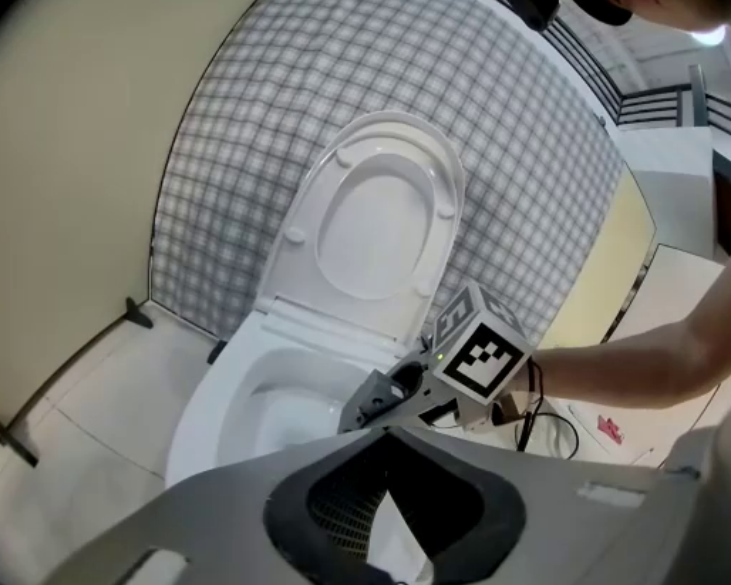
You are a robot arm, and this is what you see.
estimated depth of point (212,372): 26 centimetres
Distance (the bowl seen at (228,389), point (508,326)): 33 centimetres
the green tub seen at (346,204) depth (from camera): green tub not found
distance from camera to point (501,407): 19 centimetres
